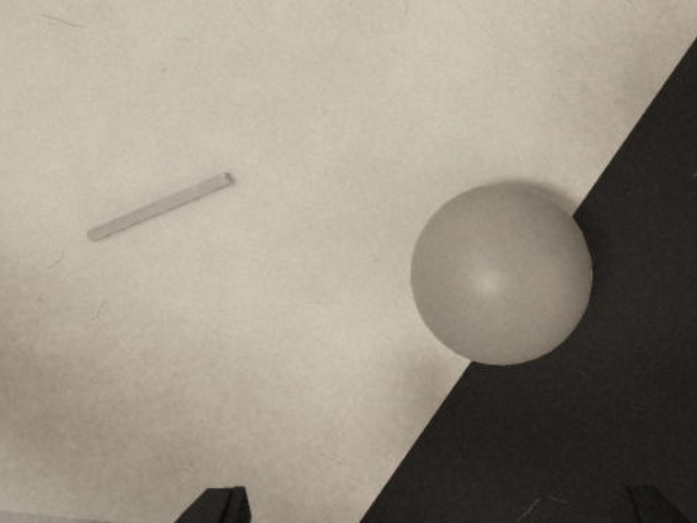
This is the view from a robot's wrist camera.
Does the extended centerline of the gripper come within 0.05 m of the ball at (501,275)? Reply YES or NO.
YES.
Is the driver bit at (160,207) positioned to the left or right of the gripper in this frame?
Left.
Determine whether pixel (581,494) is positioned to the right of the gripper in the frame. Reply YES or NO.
YES.
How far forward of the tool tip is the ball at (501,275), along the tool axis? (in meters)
About 0.042 m.
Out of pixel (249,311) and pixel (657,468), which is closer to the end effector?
Pixel (249,311).
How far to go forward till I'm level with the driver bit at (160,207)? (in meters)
About 0.081 m.
